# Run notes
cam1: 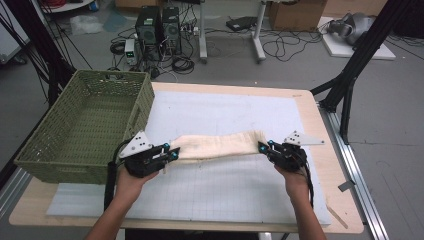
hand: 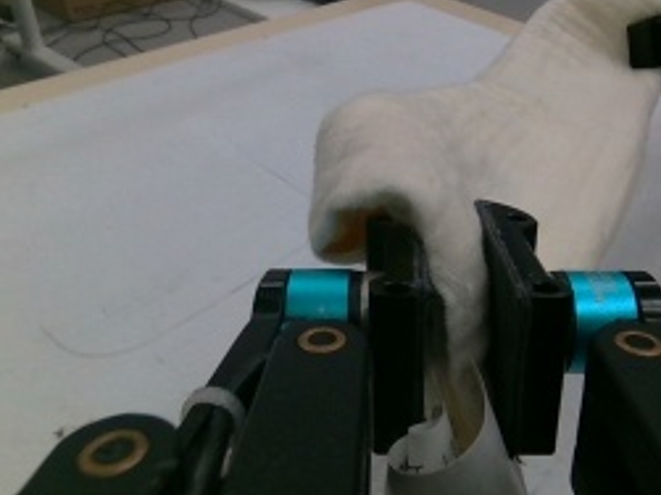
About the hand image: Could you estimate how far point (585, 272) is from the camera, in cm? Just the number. 8.4
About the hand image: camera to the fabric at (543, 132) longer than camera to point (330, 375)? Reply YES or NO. YES
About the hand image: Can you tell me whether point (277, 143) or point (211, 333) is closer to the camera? point (211, 333)
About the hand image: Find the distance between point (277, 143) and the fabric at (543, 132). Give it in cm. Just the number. 20.4
